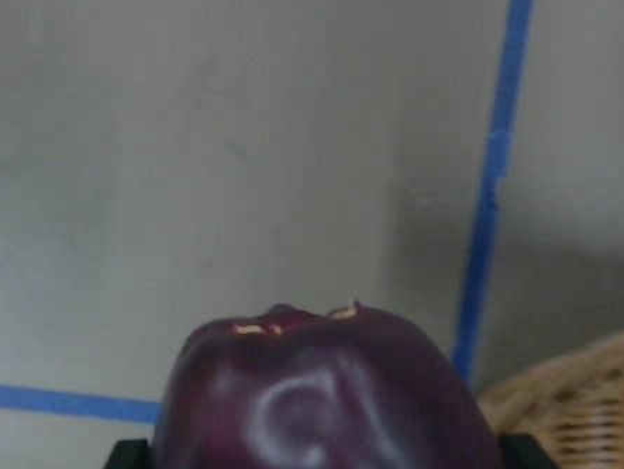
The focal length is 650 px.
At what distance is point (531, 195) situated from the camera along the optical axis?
0.911ft

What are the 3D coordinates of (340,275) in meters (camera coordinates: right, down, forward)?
(0.012, 0.017, 0.273)

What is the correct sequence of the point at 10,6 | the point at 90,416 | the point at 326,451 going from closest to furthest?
the point at 326,451, the point at 10,6, the point at 90,416

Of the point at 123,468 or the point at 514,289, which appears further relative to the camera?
the point at 514,289

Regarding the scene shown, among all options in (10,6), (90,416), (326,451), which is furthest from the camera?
(90,416)

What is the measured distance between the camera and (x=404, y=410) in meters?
0.131

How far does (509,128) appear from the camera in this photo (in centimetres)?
27.4

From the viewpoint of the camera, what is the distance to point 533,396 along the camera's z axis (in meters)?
0.214

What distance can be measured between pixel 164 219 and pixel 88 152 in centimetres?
4.0

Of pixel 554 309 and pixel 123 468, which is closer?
pixel 123 468

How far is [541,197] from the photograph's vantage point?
0.278 metres

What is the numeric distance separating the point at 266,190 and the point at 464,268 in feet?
0.292

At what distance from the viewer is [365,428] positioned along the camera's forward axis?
5.02 inches

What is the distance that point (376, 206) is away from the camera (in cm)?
27.1

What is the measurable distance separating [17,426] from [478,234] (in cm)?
20.8

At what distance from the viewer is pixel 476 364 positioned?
0.282 meters

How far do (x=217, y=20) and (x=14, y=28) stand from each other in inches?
3.15

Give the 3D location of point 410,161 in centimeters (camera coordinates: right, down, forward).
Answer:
(4.1, -3.0, 27.1)

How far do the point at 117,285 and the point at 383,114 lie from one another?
13.0 centimetres

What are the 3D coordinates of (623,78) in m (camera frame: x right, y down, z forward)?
(0.130, -0.065, 0.277)

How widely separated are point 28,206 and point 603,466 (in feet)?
0.860

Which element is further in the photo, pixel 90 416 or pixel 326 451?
pixel 90 416

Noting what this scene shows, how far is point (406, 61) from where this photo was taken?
26.6 centimetres
